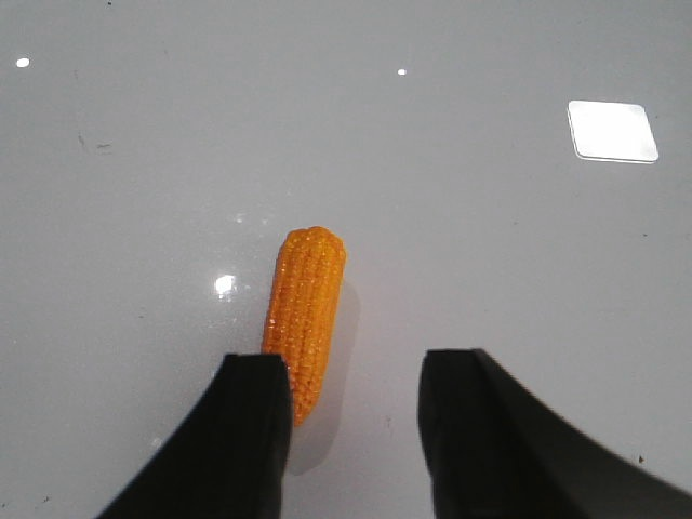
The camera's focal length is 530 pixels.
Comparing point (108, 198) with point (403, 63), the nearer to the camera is point (108, 198).
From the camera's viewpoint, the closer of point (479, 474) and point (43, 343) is point (479, 474).
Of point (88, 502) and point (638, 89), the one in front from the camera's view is point (88, 502).
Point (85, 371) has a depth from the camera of 0.347 m.
